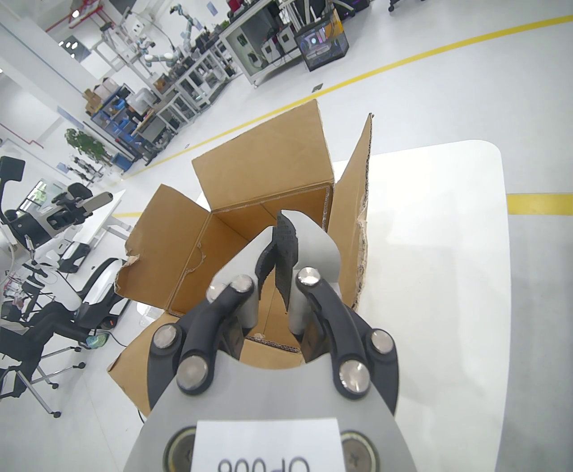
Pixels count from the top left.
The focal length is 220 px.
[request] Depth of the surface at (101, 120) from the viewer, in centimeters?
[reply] 432.4 cm
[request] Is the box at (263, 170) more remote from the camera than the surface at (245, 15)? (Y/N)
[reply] N
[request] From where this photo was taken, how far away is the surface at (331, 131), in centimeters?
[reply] 170.8 cm
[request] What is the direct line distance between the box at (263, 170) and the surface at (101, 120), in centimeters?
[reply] 587.2 cm
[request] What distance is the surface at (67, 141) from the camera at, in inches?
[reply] 176.2 in
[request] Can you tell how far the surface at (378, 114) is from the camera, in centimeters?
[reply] 151.6 cm
